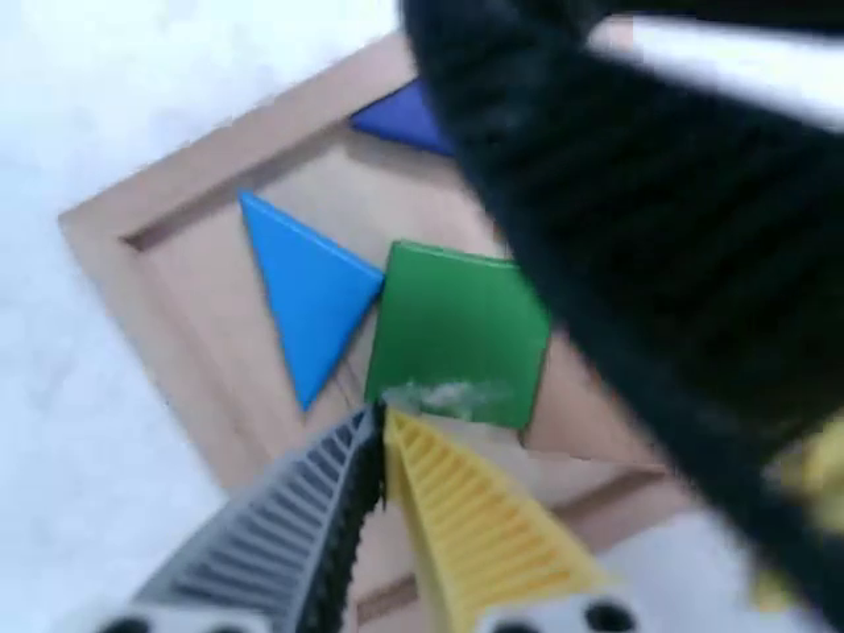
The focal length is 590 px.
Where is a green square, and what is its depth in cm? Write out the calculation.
Location: (459, 338)
Edge pixels: (376, 319), (544, 351)
Span in pixels = √((544 − 376)² + (351 − 319)²) = 171 px
True span ≈ 3.8 cm
Depth = focal length × true span / span in pixels = 590 × 3.8 / 171 = 13.1 cm
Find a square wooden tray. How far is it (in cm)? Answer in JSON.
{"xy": [131, 227], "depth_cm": 12.4}
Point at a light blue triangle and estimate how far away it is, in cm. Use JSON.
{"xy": [310, 294], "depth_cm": 12.9}
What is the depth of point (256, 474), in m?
0.137
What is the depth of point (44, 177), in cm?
12.9
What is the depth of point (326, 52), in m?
0.124
